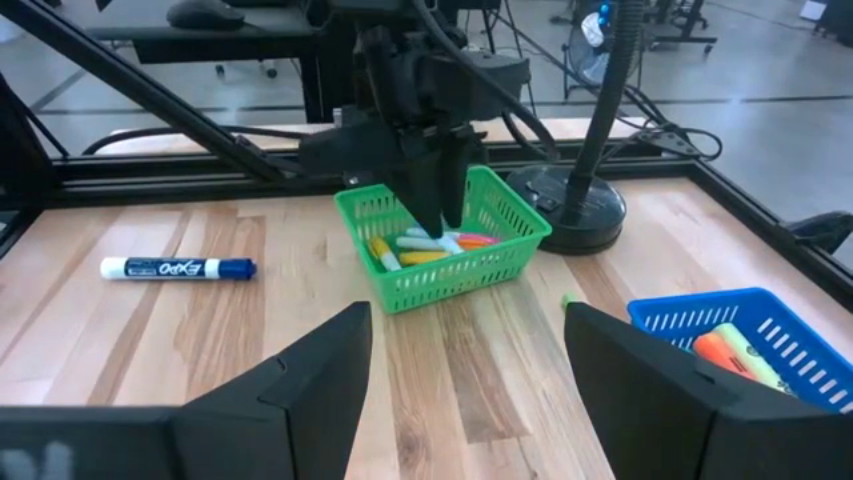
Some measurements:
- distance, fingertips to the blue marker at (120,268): 35 centimeters
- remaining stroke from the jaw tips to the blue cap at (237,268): 23 centimeters
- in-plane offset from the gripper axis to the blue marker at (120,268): Left 26 centimeters and down 9 centimeters
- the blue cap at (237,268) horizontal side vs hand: Left
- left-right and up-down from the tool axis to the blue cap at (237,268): Left 17 centimeters and down 9 centimeters
